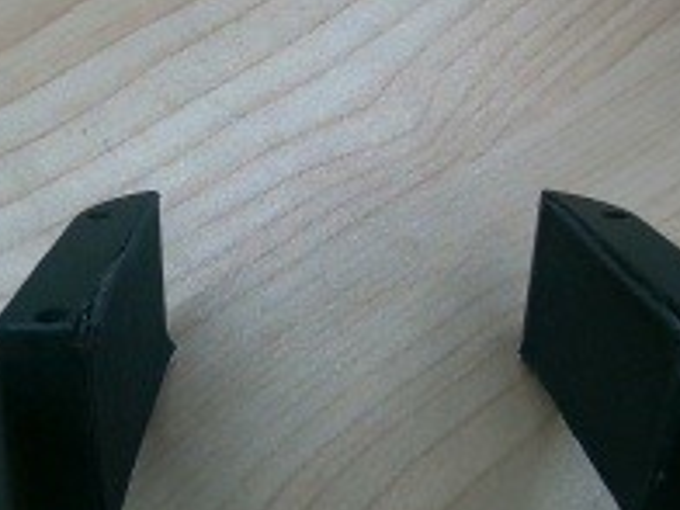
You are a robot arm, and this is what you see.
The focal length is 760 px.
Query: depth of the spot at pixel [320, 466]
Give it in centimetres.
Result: About 10.2cm
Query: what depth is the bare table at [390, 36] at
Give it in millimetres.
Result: About 138mm
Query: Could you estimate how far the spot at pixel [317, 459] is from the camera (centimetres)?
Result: About 10.3cm
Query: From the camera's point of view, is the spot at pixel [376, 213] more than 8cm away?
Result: Yep
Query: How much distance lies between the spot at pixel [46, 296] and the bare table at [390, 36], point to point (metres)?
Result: About 0.089m
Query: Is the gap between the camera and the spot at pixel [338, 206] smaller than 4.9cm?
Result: Nope
